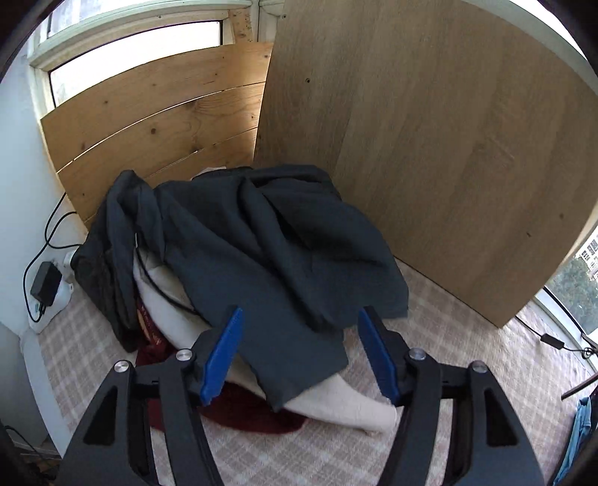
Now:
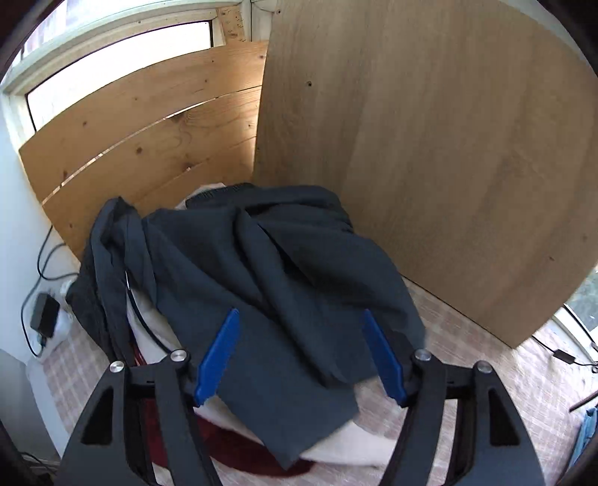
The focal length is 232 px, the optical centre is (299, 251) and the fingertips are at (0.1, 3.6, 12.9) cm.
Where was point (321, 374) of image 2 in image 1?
[313, 319]
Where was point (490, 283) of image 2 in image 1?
[471, 259]
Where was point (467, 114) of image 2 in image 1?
[444, 104]
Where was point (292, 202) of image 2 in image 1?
[291, 177]
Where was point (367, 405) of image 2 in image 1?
[355, 367]
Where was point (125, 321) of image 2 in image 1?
[130, 278]
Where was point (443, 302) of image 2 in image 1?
[427, 278]
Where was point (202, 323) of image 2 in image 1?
[207, 271]
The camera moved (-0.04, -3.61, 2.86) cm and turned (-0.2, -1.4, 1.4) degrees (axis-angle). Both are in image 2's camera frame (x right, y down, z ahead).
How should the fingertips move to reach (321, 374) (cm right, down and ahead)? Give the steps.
Match in image 1: (313, 319)
Lens distortion: too large to triangulate
Depth by eye: about 14.3 cm
Right of the camera: about 1.5 cm
Down from the camera: about 8.5 cm
Offset = (right, down, depth) - fingertips = (1.5, 8.5, 14.3) - (0.1, 3.6, 12.9) = (1.4, 4.9, 1.4) cm
Would closing now pinch that exact spot? no
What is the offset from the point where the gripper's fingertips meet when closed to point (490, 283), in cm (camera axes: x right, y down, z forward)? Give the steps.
Match in image 1: (471, 259)
Lens distortion: too large to triangulate
Depth by eye: about 21.6 cm
Right of the camera: about 24.2 cm
Down from the camera: about 4.1 cm
Offset = (right, down, depth) - fingertips = (24.2, 4.1, 21.6) - (0.1, 3.6, 12.9) = (24.1, 0.5, 8.7) cm
Would closing now pinch that exact spot? no
